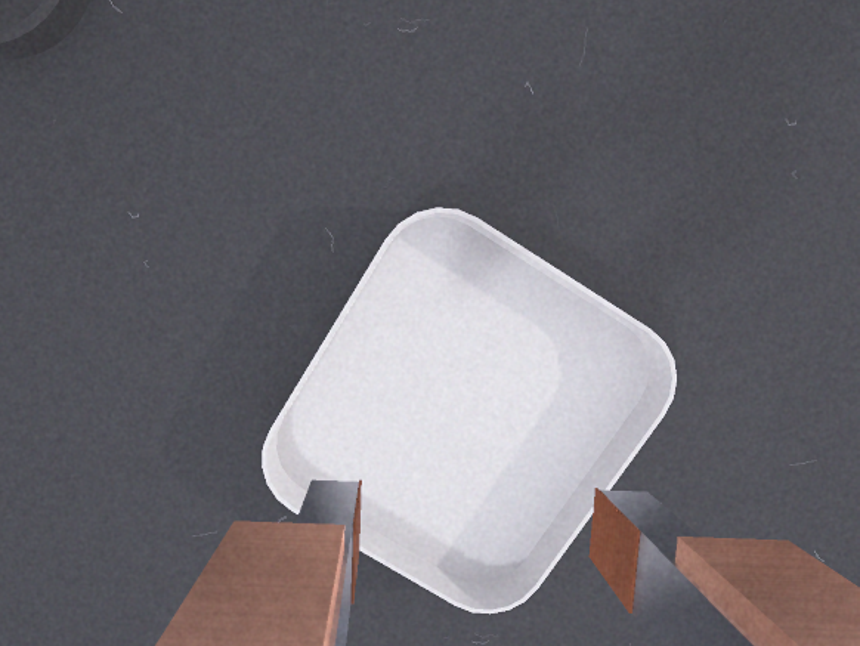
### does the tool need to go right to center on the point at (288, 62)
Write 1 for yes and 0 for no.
0

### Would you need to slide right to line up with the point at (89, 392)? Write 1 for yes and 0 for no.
0

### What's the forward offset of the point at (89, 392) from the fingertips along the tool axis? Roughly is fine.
122mm

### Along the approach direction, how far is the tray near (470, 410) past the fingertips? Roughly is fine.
117mm

